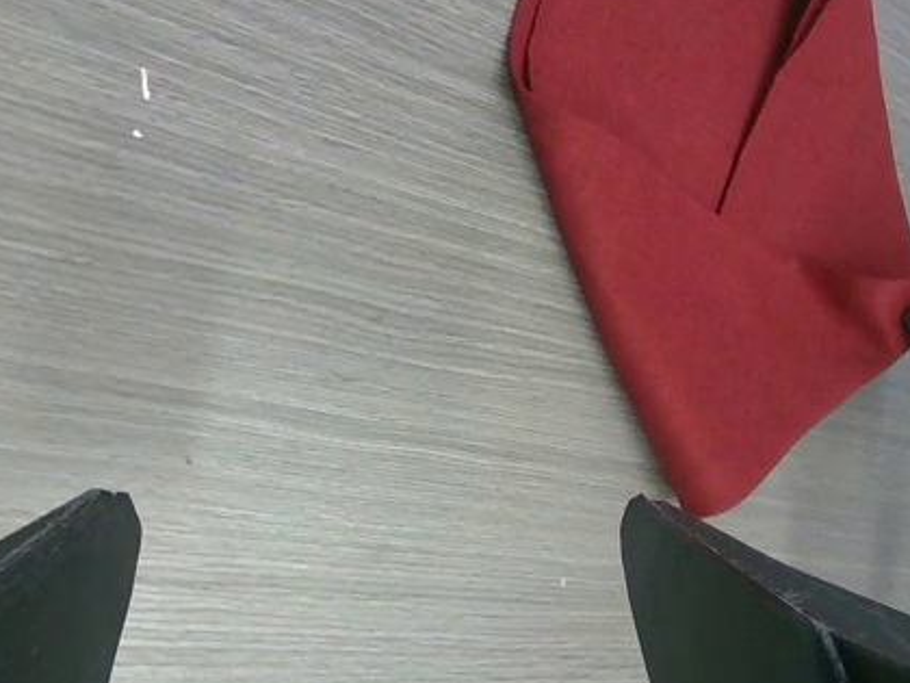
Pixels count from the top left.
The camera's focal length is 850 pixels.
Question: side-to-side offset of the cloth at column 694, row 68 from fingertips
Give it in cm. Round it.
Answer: Right: 15 cm.

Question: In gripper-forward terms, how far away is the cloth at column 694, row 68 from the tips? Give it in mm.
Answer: 309 mm.

